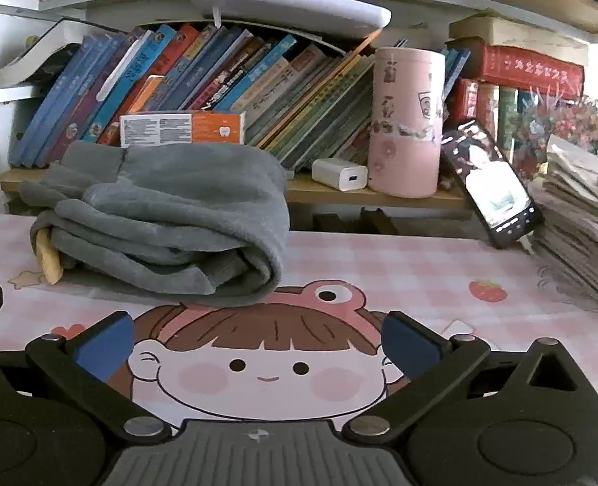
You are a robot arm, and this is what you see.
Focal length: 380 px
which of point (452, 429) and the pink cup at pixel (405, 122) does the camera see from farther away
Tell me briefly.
Probably the pink cup at pixel (405, 122).

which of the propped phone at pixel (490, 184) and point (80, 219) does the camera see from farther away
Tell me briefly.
Probably the propped phone at pixel (490, 184).

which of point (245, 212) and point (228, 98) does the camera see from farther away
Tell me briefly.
Probably point (228, 98).

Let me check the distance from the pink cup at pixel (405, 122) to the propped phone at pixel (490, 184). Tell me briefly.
5.3 inches or so.

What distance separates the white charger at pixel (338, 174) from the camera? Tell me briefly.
About 16.3 inches.

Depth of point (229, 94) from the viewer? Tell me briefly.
17.2 inches or so.

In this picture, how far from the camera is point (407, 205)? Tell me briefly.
Approximately 16.7 inches.

